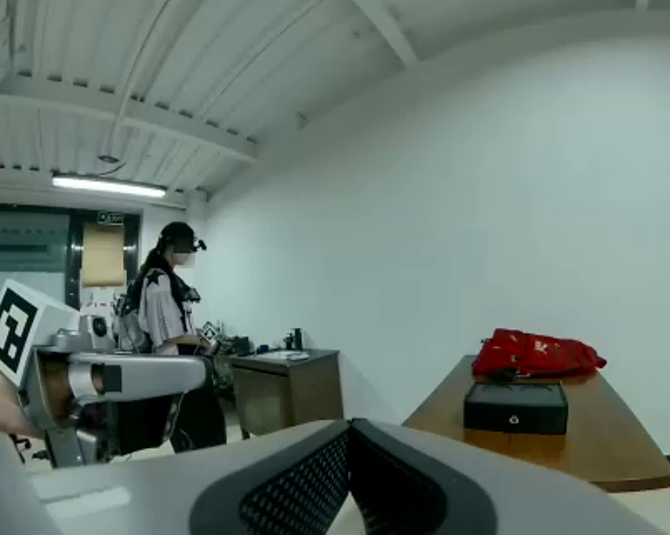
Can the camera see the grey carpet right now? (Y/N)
N.
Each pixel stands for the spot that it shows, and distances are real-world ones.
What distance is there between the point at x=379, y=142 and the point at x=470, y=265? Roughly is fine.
1.0 metres.
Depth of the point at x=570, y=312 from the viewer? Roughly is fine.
0.9 metres.
